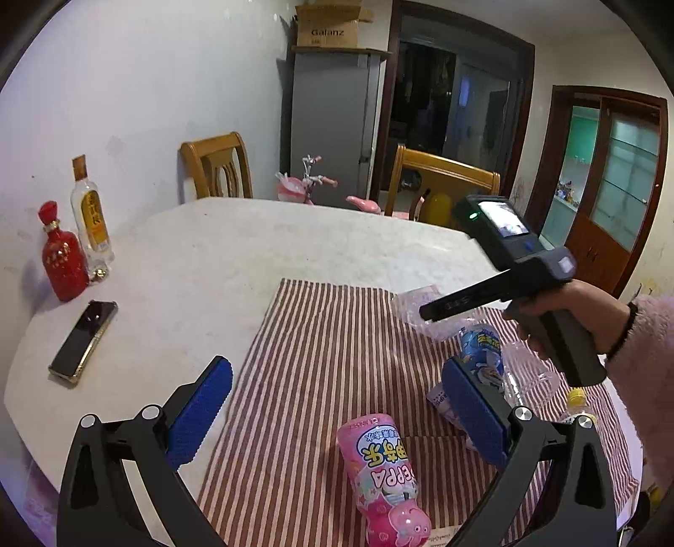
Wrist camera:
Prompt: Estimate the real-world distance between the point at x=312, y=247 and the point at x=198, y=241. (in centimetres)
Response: 25.4cm

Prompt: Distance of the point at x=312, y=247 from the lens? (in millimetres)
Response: 519mm

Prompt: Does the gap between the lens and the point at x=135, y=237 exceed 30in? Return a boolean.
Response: false

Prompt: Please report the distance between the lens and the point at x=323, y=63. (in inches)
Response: 49.0in

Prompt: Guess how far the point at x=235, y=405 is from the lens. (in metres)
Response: 0.237m

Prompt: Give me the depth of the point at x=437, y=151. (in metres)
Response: 2.259m

